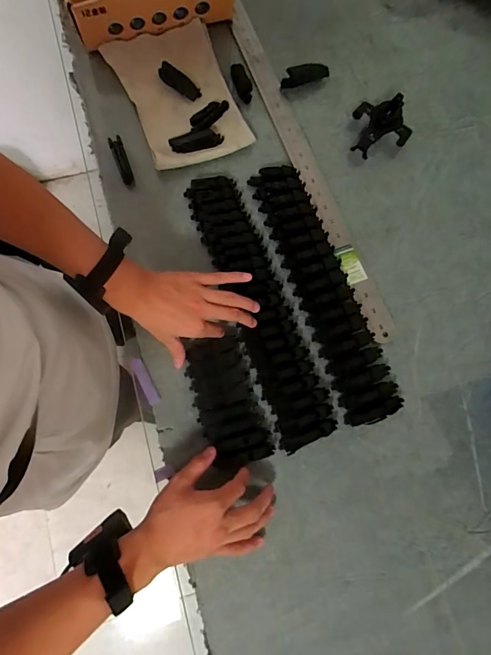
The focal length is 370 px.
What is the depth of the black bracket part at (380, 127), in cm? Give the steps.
Edges: (350, 148), (412, 132)
True span ≈ 10.1 cm
Apparent span = √((412 - 350)² + (148 - 132)²) = 64 px
Distance from the camera = focal length × true span / apparent span = 370 × 10.1 / 64 = 58.4 cm
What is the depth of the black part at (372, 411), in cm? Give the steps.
Edges: (344, 422), (403, 401)
True span ≈ 8.4 cm
Apparent span = √((403 - 344)² + (422 - 401)²) = 63 px
Distance from the camera = focal length × true span / apparent span = 370 × 8.4 / 63 = 49.3 cm
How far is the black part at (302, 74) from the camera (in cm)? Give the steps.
Edges: (280, 83), (329, 70)
True span ≈ 8.7 cm
Apparent span = √((329 - 280)² + (83 - 70)²) = 51 px
Distance from the camera = focal length × true span / apparent span = 370 × 8.7 / 51 = 63.1 cm
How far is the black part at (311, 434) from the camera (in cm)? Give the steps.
Edges: (280, 436), (336, 428)
True span ≈ 7.5 cm
Apparent span = √((336 - 280)² + (436 - 428)²) = 57 px
Distance from the camera = focal length × true span / apparent span = 370 × 7.5 / 57 = 48.7 cm
